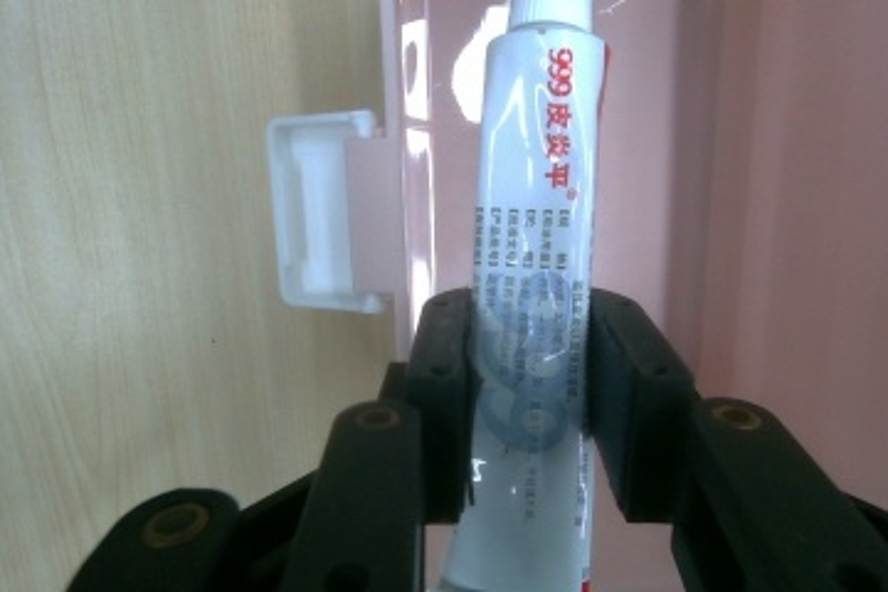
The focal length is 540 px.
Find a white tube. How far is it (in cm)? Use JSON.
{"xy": [519, 548], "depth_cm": 8.6}
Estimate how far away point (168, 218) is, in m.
0.223
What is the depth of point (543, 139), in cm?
7.4
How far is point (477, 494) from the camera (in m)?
0.086
